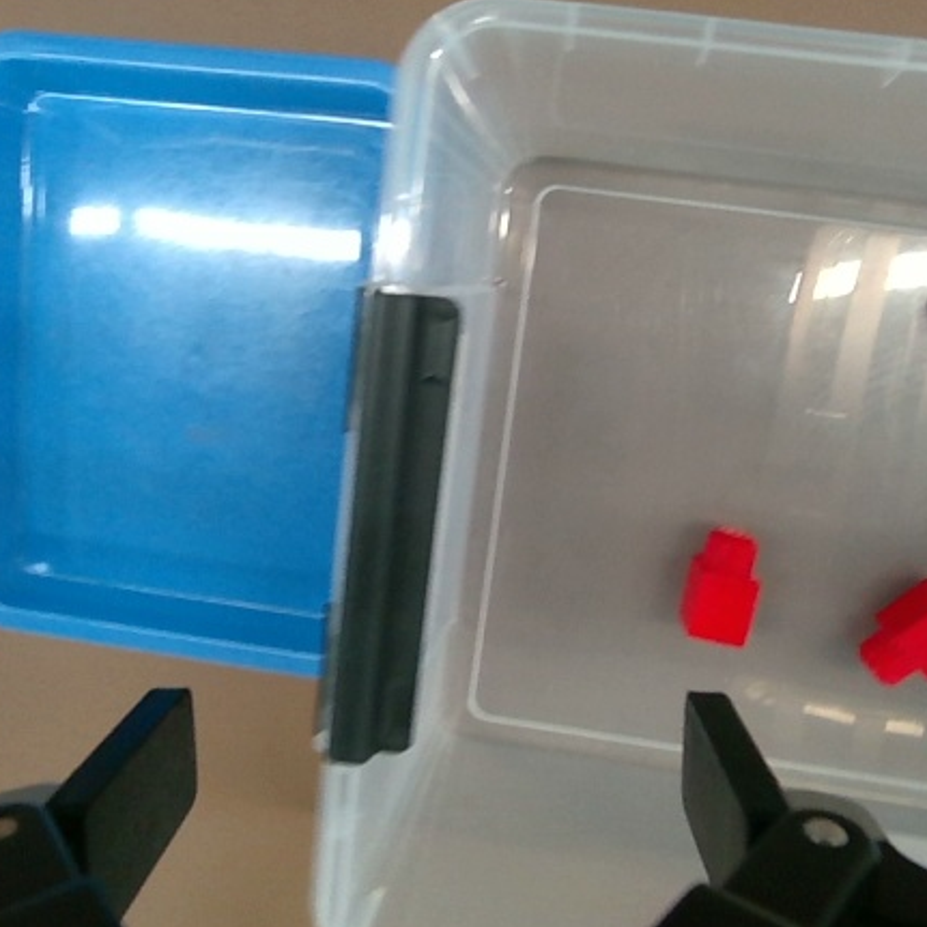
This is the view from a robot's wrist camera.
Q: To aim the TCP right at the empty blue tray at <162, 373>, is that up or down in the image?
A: up
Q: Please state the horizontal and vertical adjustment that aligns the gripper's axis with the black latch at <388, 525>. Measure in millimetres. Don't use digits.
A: twenty-eight millimetres left, twelve millimetres up
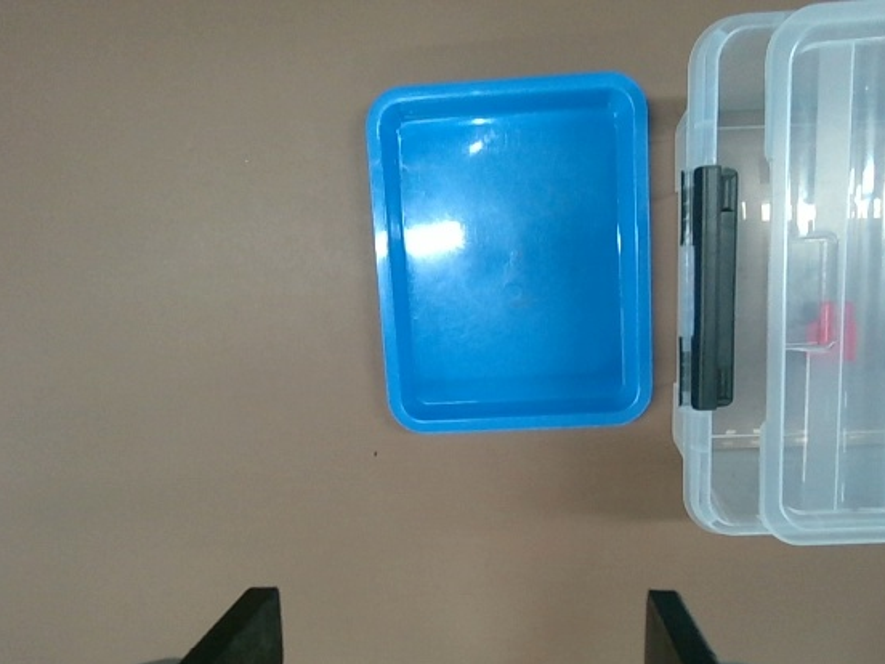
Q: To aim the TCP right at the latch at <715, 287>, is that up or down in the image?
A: up
